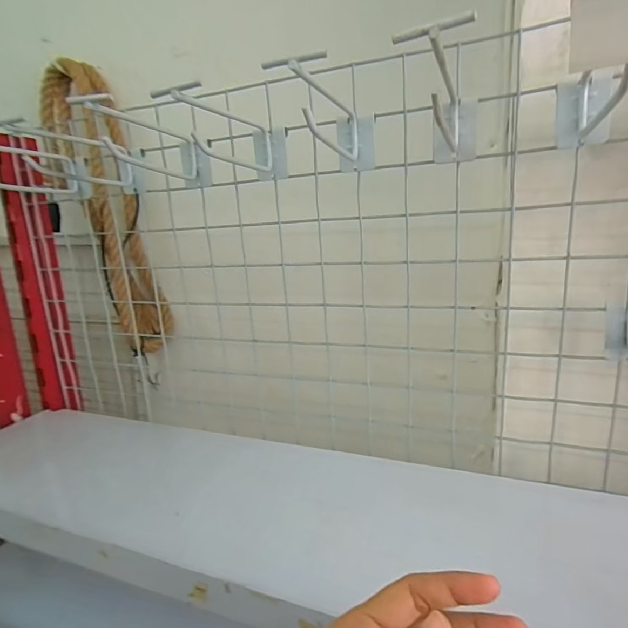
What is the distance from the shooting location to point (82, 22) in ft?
2.58

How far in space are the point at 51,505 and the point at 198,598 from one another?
0.51 metres

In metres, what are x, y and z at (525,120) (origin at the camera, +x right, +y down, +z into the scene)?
(0.214, -0.196, 0.437)

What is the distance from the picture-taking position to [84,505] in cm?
74.1

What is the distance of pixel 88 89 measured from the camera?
2.621 feet

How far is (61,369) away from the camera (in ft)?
2.41

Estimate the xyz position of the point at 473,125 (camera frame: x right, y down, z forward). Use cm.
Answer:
(15.1, -17.8, 40.8)

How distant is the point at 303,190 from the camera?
492 millimetres

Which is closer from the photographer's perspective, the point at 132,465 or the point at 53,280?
the point at 53,280

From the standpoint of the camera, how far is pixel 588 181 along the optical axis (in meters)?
0.43

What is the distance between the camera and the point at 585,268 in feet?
1.46

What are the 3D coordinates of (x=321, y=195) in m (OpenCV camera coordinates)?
(0.009, -0.134, 0.488)

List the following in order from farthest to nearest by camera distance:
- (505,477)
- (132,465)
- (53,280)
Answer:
(132,465)
(53,280)
(505,477)

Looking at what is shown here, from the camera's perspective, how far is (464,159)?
16.56 inches

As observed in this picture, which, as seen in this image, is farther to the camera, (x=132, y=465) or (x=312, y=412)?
(x=132, y=465)

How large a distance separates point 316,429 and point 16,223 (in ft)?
1.82

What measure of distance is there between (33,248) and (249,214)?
39.7cm

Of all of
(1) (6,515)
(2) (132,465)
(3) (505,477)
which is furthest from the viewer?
(2) (132,465)

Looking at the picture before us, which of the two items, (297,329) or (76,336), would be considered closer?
(297,329)

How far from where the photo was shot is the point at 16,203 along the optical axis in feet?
2.16

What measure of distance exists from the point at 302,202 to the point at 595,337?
13.68 inches

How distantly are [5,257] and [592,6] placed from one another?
30.97 inches

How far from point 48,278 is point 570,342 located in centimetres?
75.4
